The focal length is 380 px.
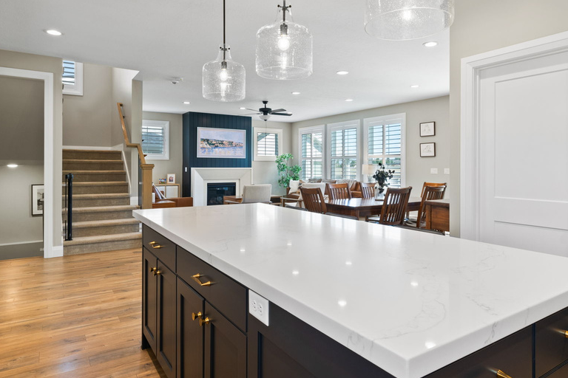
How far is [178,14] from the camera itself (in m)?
3.44

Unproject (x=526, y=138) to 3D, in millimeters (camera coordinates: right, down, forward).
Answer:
(1635, -342, 2471)

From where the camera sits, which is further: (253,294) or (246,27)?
(246,27)

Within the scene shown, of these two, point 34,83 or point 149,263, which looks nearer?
point 149,263

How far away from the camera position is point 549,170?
235cm

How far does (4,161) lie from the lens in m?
5.36

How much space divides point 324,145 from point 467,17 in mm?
7810

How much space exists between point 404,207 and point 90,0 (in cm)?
387

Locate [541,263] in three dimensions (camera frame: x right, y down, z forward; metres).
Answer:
(0.81, 0.23, 1.17)

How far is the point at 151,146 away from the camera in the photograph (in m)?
10.0

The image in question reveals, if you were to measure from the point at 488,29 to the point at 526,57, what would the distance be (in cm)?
37

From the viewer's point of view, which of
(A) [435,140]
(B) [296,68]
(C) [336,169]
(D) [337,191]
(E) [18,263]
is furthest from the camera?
(C) [336,169]

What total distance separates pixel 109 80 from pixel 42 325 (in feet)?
19.3

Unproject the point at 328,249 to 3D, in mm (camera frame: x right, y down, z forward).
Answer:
(165, 220, 1396)

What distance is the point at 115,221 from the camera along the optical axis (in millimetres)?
5659

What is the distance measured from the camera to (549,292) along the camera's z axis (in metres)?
0.89

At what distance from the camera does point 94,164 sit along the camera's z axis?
23.2 feet

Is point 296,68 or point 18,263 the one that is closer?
point 296,68

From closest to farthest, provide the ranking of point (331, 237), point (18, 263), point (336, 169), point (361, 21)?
point (331, 237) → point (361, 21) → point (18, 263) → point (336, 169)

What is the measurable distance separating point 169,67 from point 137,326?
12.0ft

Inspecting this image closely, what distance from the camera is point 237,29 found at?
3.80 metres

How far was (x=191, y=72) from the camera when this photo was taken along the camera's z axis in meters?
5.57

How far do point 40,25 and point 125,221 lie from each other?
285cm
